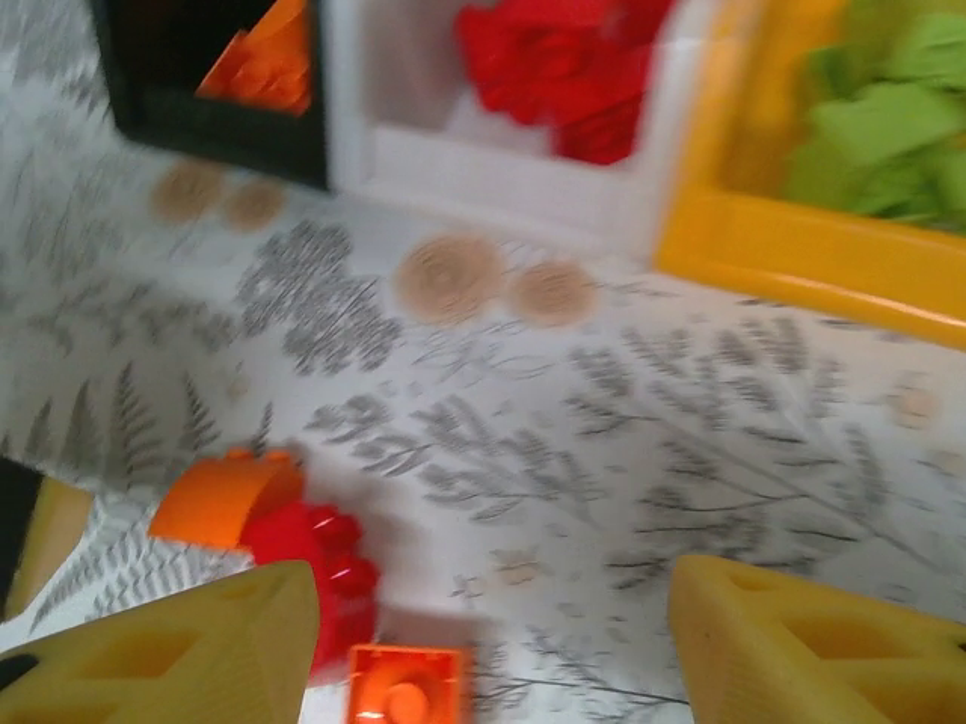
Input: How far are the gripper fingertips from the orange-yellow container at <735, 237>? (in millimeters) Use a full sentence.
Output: The straight-line distance between the gripper tips and the orange-yellow container at <735, 237> is 124 mm.
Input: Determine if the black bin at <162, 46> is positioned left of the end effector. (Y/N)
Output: Y
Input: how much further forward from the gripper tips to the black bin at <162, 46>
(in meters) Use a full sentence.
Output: Along the gripper's pointing direction, the black bin at <162, 46> lies ahead of the fingertips by 0.223 m.
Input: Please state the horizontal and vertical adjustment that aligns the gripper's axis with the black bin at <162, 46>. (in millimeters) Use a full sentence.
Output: In gripper coordinates, pointing the fingers straight at the black bin at <162, 46> calls for a shift of 142 mm left and 89 mm up.
